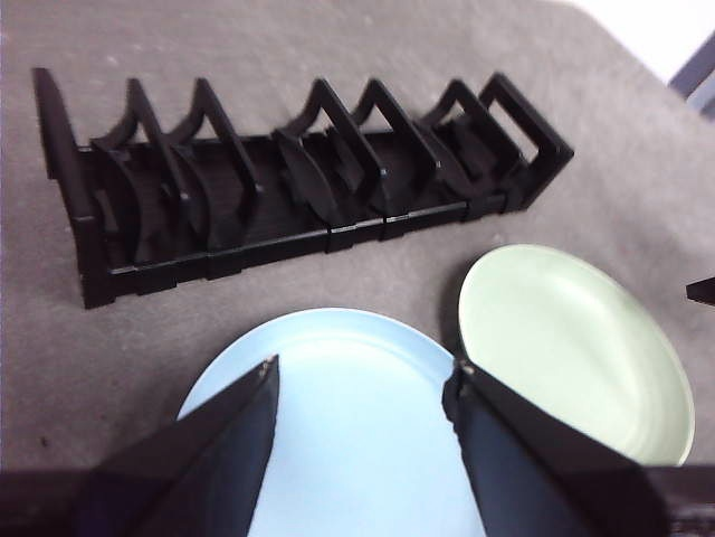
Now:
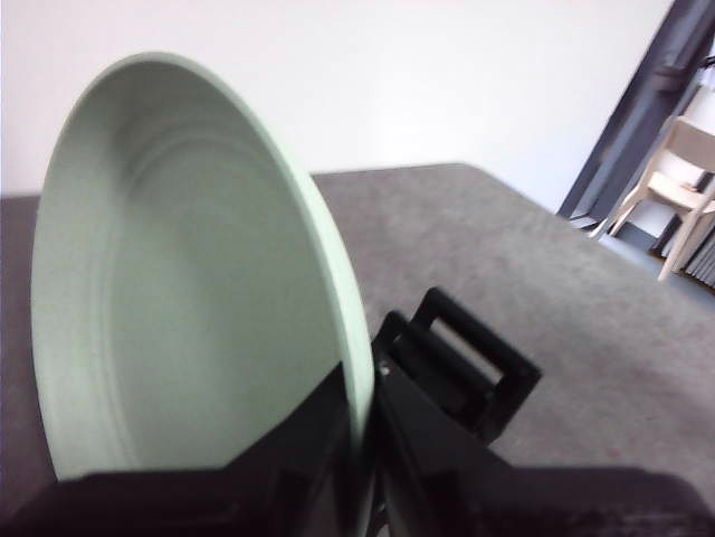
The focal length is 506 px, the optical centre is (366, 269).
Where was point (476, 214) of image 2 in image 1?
[566, 48]
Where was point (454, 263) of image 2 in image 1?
[528, 83]
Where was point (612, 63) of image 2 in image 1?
out of view
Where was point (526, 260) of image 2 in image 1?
[603, 98]
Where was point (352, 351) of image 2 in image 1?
moved
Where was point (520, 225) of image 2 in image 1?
[608, 69]
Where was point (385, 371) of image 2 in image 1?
on the gripper
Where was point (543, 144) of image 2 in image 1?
[663, 2]
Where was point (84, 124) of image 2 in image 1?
out of view
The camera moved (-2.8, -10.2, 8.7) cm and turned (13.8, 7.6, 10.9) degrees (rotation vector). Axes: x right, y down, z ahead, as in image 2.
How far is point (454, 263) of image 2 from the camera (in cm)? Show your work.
In image 1: (528, 83)
Lens distortion: small
With the camera's turn undone = (528, 83) rotated by (-13.8, -7.6, -10.9) degrees = (426, 197)
Disparity in y = 197 - 263 = -66 px
Pixels from centre = 197 - 269 = -72 px
Depth = (focal length * move down - pixels from centre * move ahead) / disparity = (506 * (-10.2) - (-72) * 8.7) / (-66) = (-5161.2 - (-626.4)) / (-66) = -4534.8 / (-66) = 68.7 cm
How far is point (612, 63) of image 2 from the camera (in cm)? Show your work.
In image 1: out of view, so can't triangulate
Depth by eye: about 128.6 cm
